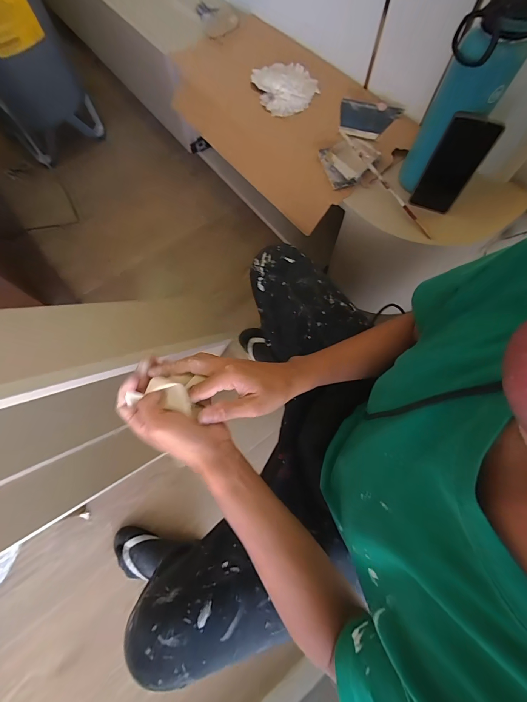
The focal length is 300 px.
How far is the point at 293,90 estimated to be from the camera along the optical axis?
2.121 ft

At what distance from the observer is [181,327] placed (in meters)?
0.74

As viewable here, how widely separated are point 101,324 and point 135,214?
81.3 centimetres

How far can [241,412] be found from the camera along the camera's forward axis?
14.19 inches

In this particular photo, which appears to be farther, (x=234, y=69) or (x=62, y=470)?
(x=234, y=69)

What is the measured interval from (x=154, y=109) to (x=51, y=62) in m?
0.53

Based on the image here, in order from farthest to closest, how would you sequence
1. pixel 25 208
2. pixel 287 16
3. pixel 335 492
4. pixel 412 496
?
pixel 25 208
pixel 287 16
pixel 335 492
pixel 412 496

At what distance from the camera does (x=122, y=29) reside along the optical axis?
851mm

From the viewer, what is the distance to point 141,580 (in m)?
0.81

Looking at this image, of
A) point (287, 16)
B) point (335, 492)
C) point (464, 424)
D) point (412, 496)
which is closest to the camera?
point (464, 424)

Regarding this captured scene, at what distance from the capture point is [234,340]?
102.9 cm

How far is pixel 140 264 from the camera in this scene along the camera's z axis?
1.23 m

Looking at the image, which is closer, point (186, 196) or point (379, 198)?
point (379, 198)

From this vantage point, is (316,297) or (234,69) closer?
(316,297)

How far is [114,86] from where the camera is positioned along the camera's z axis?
4.304 feet

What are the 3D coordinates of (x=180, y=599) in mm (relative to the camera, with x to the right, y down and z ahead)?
(-101, 297, 390)

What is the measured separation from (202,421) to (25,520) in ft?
1.46

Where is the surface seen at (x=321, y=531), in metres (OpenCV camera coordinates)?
(0.089, 0.271, 0.486)

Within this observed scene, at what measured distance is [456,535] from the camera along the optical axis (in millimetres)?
202

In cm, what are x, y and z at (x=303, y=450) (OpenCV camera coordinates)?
(7.0, 17.0, 54.9)

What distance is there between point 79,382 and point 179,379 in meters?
0.21

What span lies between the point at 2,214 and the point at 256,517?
1.64 meters

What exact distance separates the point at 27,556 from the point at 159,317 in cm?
75.3
